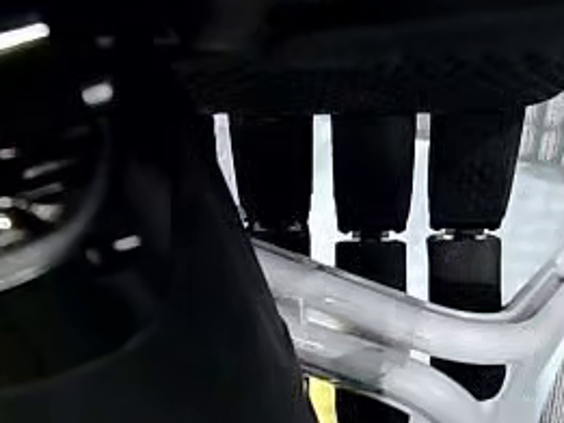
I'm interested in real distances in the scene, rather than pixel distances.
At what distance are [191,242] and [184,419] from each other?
0.060 feet

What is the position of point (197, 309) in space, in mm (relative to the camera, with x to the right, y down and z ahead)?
(-8, 9, 61)

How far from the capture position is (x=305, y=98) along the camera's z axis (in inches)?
2.96

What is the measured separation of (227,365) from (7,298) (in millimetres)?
22

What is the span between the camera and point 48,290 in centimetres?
5.4

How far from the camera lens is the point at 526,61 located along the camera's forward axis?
2.60 inches

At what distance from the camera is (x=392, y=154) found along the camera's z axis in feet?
0.38

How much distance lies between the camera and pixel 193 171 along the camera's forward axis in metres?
0.06

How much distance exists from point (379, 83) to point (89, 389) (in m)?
0.04

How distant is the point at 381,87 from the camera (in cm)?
7.4

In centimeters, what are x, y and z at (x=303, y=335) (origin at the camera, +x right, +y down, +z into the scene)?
(0.3, 2.0, 10.5)

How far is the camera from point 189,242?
6.1cm

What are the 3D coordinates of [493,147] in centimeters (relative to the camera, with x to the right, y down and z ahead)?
(3.5, -1.0, 11.0)

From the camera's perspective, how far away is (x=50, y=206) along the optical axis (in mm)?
55

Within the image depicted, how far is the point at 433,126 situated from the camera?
4.28 inches
